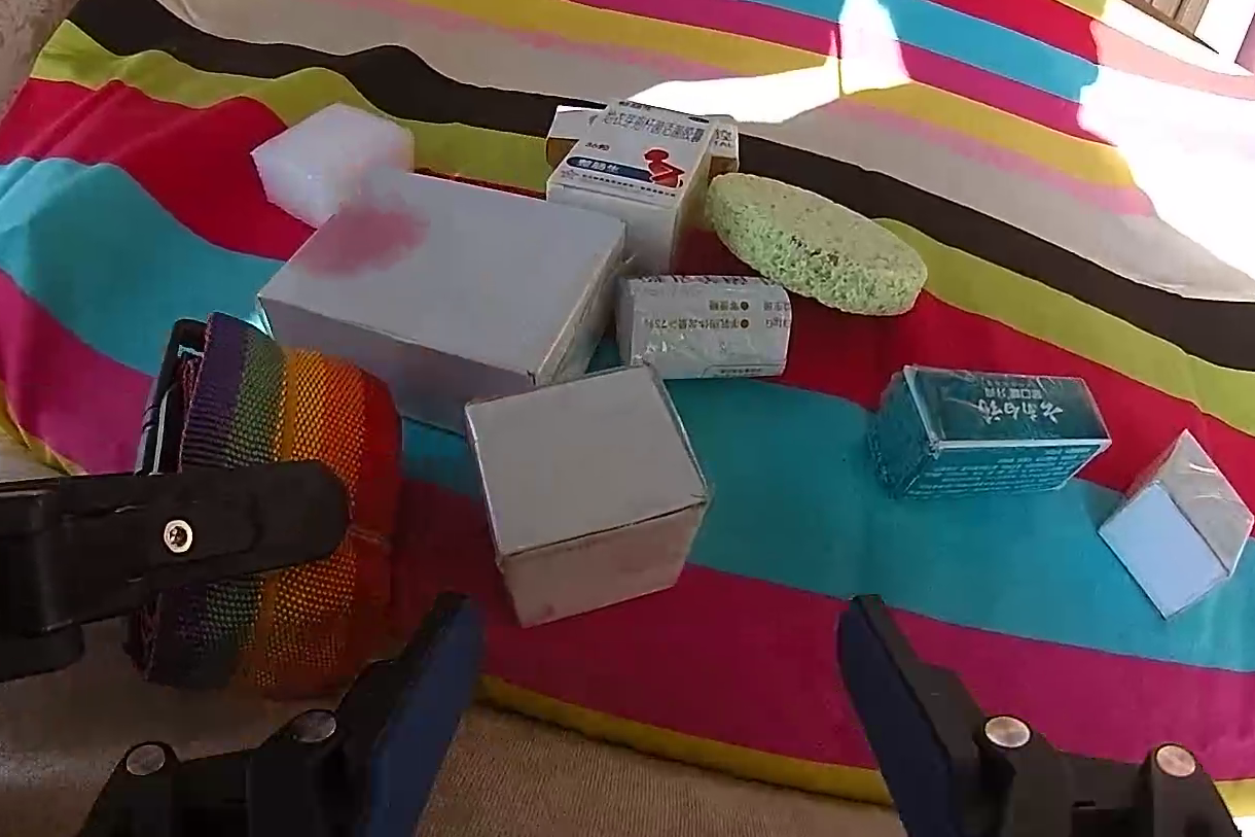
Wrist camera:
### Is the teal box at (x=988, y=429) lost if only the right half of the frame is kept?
No

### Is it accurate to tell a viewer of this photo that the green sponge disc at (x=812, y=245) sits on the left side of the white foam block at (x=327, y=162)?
No

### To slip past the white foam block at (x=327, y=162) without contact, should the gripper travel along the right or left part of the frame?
Right

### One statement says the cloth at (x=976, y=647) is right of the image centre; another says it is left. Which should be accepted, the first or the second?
The first

